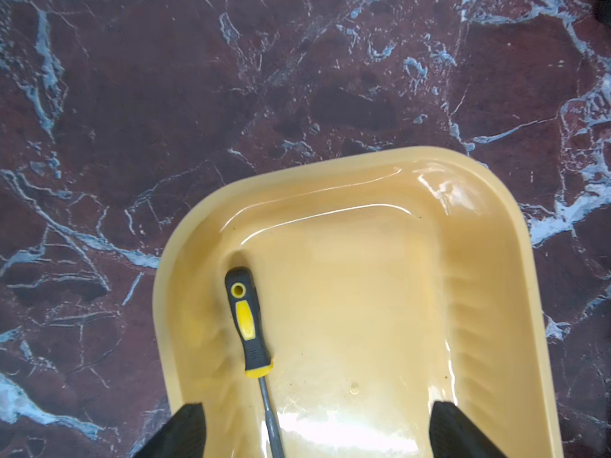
Input: How far away from the viewer does the tray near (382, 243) sit in millimetres?
Output: 192 millimeters
Input: In this picture, the tray is left of the gripper or right?
Output: Right
